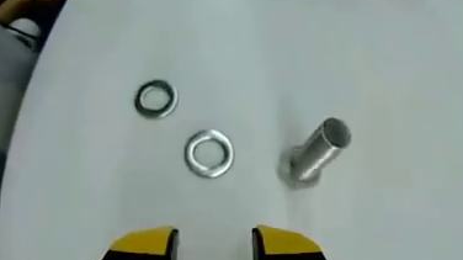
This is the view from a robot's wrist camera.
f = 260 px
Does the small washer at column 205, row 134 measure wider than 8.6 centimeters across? no
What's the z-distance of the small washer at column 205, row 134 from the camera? 196 millimeters
